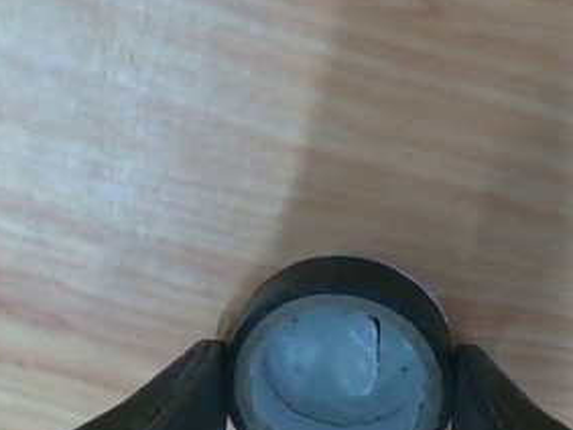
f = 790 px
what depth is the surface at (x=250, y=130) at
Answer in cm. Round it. 14 cm
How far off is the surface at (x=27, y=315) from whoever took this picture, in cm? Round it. 16 cm
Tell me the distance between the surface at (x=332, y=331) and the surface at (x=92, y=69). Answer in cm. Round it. 6 cm
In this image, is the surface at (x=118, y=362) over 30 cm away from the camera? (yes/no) no
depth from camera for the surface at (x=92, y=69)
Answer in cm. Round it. 14 cm
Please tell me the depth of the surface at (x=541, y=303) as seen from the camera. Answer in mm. 140 mm
